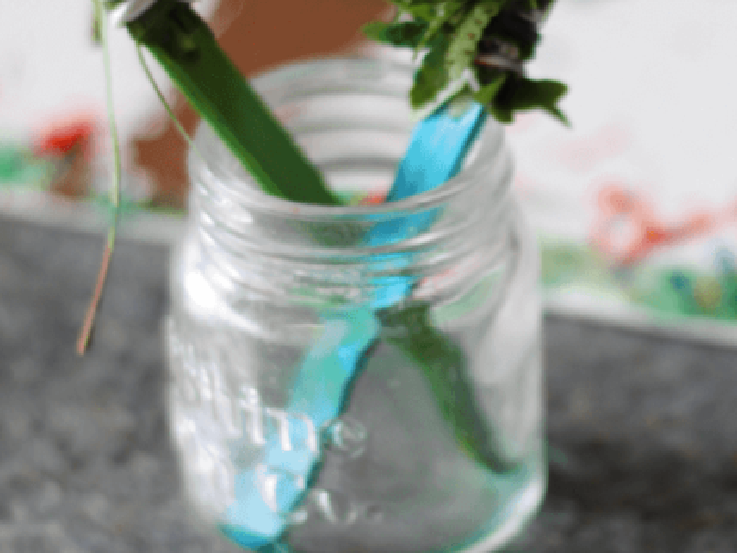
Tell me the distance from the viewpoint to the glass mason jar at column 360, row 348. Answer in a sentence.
The distance between the lens and the glass mason jar at column 360, row 348 is 16.9 in.
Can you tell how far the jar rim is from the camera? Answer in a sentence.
From where the picture was taken, the jar rim is about 18.3 in away.
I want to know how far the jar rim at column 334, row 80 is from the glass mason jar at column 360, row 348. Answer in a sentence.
In the real scene, the jar rim at column 334, row 80 and the glass mason jar at column 360, row 348 are separated by 2.3 in, point to point.
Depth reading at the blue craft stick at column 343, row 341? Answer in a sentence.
The depth of the blue craft stick at column 343, row 341 is 16.9 in.
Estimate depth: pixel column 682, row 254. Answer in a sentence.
From the lens, pixel column 682, row 254 is about 20.7 in away.
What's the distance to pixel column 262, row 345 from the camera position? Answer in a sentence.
The distance from the camera to pixel column 262, row 345 is 17.1 in.
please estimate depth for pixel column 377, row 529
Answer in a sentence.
The distance between the camera and pixel column 377, row 529 comes out to 17.3 in.
